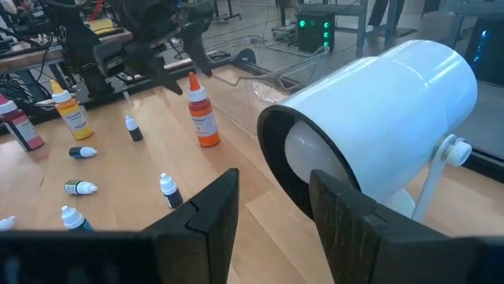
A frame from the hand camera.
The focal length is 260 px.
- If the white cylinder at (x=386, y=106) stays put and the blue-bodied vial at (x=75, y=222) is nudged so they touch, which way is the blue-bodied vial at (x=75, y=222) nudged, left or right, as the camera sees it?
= right
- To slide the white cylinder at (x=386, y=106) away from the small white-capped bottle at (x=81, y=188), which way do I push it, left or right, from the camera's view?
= right
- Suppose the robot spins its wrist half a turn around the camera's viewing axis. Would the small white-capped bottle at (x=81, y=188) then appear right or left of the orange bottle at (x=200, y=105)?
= right
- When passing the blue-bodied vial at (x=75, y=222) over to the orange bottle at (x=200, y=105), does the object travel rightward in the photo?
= yes
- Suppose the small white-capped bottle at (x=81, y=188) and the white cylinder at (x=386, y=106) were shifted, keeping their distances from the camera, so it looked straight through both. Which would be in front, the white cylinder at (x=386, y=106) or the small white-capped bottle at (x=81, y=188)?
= the white cylinder
